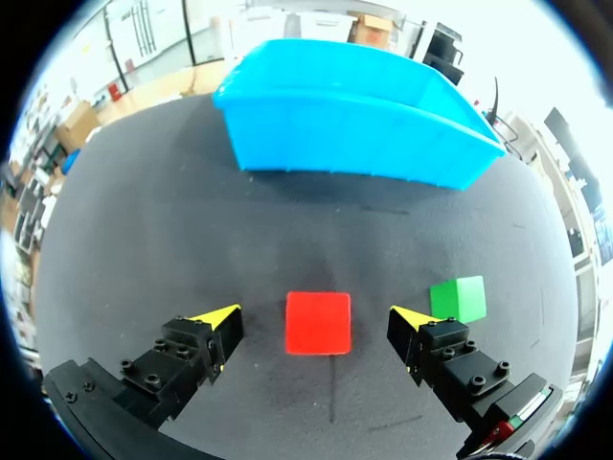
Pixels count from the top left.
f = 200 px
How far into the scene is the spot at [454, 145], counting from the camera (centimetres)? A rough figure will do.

About 11 cm.

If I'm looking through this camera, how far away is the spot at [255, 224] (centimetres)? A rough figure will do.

Roughly 13 cm from the viewpoint.

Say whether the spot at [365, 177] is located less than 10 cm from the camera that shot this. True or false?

false

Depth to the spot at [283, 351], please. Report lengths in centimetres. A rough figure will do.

10 cm or so.

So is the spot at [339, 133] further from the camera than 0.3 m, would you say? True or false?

false

